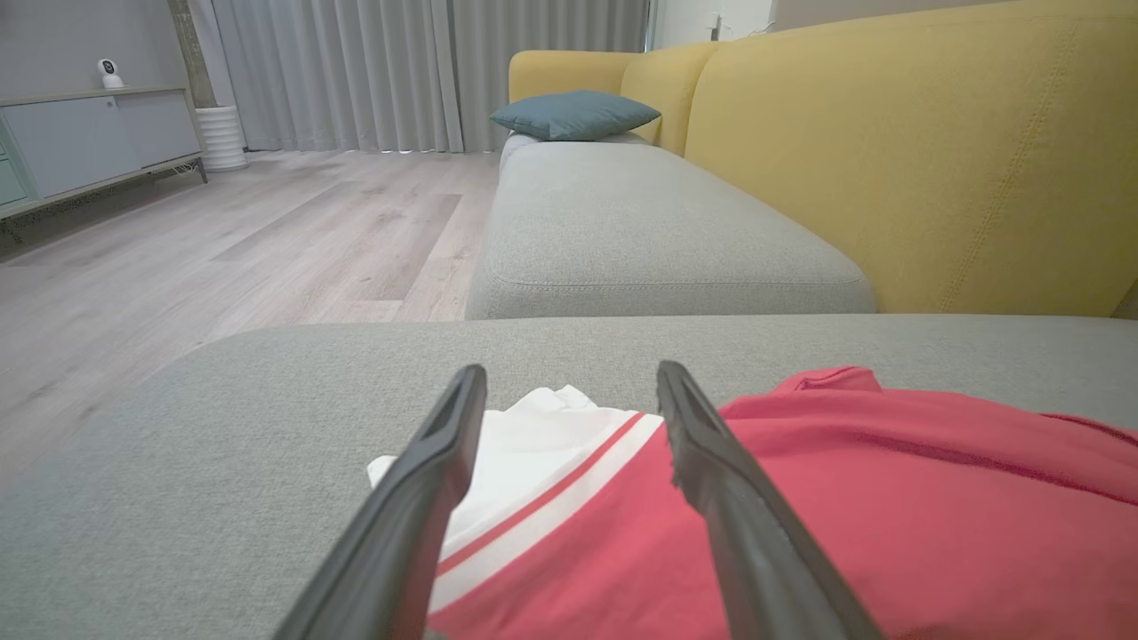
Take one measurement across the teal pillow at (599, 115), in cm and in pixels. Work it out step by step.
Actual span ≈ 64.9 cm
Opposite edges: (491, 115), (659, 115)
Span in pixels = 659 − 491 = 168 px
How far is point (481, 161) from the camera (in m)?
3.10
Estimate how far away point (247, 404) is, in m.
0.28
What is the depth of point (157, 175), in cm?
239.5
